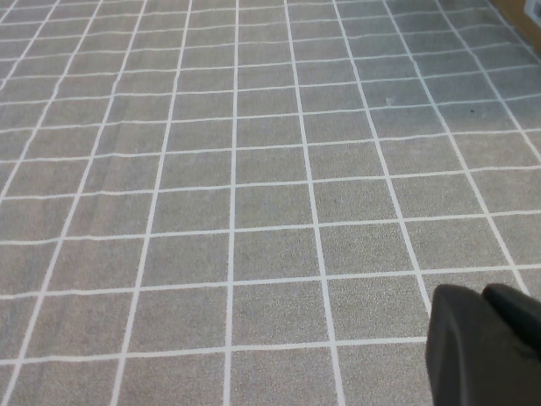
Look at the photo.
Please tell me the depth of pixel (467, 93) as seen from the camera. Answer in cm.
Close to 37.8 cm.
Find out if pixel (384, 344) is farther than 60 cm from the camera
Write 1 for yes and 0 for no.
0
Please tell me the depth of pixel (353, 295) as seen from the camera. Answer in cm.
About 25.6 cm.
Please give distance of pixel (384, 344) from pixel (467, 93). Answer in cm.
Just about 21.8 cm.
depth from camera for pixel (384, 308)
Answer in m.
Approximately 0.250 m.
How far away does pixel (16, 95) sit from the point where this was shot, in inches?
About 16.0 in from the camera.
